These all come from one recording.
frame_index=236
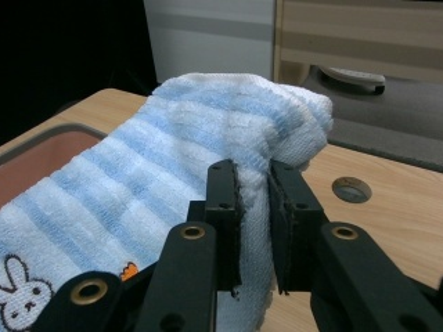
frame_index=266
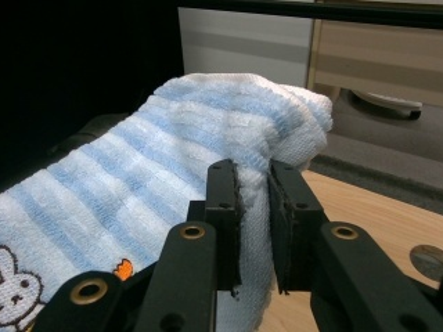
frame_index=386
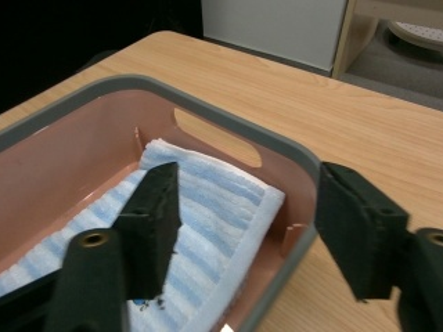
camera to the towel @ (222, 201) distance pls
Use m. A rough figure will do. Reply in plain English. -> That's 0.20m.
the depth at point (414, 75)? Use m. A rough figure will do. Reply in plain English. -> Roughly 1.36m from the viewpoint.
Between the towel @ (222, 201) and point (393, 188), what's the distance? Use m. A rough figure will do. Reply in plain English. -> Best guess: 0.15m.
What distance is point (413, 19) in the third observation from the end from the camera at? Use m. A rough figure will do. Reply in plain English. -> Close to 1.06m.
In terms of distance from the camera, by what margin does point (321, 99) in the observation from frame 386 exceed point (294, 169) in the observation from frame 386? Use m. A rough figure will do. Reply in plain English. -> Point (321, 99) in the observation from frame 386 is farther by 0.17m.
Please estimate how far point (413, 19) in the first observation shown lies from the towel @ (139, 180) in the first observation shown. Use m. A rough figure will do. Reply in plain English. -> It's about 1.29m.
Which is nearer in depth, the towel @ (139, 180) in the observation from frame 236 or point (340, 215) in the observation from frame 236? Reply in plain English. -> The towel @ (139, 180) in the observation from frame 236, by the look of it.
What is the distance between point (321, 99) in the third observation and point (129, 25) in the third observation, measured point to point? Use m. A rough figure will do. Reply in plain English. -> Roughly 1.30m in a straight line.
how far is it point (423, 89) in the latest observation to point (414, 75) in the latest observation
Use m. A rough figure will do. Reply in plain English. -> Estimated: 0.11m.
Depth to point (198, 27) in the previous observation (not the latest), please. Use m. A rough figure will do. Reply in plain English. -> That's 1.44m.
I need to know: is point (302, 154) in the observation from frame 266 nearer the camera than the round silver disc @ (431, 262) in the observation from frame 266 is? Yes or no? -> Yes.
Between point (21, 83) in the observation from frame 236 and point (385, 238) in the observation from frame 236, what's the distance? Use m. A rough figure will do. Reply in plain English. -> About 1.53m apart.
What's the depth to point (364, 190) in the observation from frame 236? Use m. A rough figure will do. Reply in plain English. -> 0.38m, roughly.
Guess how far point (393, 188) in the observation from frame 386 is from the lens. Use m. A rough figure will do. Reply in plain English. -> I'd say 0.25m.
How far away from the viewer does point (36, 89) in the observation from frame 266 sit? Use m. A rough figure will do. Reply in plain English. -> That's 1.27m.
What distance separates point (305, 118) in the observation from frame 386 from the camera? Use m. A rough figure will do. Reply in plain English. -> Somewhere near 0.32m.
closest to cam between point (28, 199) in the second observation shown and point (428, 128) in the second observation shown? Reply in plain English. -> Pretty sure it's point (28, 199) in the second observation shown.
